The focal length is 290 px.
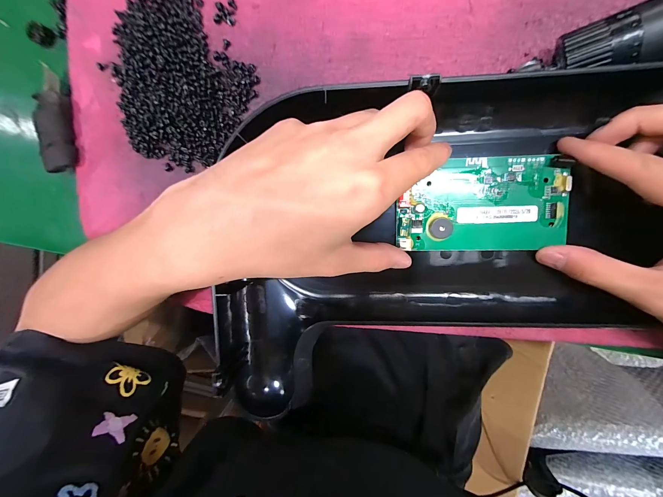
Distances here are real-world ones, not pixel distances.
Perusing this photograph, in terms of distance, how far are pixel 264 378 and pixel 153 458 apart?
139mm

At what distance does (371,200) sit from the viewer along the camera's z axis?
13.3 centimetres

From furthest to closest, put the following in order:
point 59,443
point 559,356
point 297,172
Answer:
1. point 559,356
2. point 59,443
3. point 297,172

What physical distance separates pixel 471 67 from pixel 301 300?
0.636 ft

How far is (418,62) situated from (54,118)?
255mm

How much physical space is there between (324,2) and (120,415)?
0.324 m

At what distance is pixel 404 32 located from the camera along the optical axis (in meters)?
0.190

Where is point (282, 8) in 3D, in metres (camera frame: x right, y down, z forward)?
(-0.033, -0.162, 0.195)

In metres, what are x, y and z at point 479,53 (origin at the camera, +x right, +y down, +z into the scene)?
(0.096, -0.126, 0.187)

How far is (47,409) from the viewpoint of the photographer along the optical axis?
0.189 m

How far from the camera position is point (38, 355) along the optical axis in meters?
0.203

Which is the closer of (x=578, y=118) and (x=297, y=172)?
(x=297, y=172)

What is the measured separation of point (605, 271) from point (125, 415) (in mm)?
331

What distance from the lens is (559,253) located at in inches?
7.04

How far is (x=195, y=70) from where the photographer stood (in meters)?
0.196

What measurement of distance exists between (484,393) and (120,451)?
54.7cm

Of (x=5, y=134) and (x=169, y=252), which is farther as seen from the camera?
(x=5, y=134)

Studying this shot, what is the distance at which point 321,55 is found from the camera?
0.196 metres

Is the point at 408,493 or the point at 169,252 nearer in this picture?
the point at 169,252

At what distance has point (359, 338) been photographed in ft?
1.199

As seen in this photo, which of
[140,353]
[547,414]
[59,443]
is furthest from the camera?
[547,414]

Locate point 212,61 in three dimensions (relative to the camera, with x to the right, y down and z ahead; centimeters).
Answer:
(-8.2, -12.9, 20.0)

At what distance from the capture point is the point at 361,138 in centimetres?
13.4
